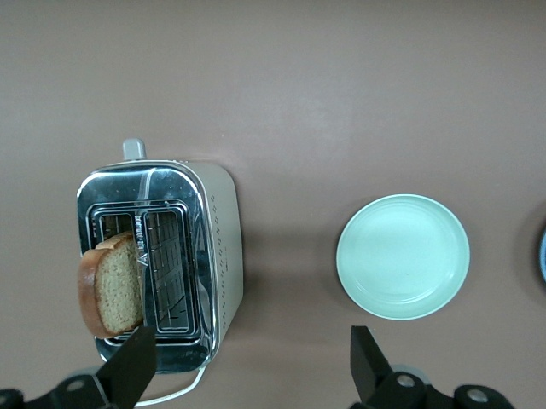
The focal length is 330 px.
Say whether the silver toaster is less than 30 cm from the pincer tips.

yes

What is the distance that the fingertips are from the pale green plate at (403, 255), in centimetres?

41.0

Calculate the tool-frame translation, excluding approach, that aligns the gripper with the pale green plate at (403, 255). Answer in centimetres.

right 21.0; down 4.2

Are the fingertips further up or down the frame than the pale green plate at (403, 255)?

down

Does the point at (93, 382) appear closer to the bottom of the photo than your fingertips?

yes

